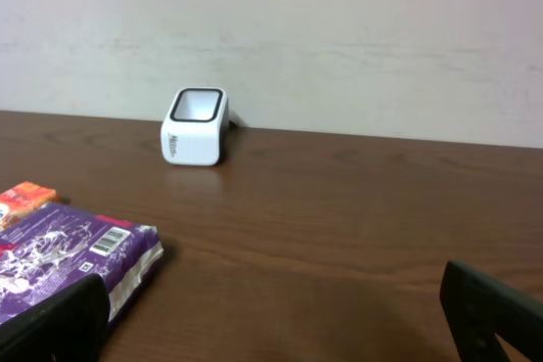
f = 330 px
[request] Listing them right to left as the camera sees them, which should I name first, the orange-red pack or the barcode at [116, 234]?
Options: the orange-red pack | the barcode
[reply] the barcode
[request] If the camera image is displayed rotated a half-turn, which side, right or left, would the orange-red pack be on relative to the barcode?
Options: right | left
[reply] right
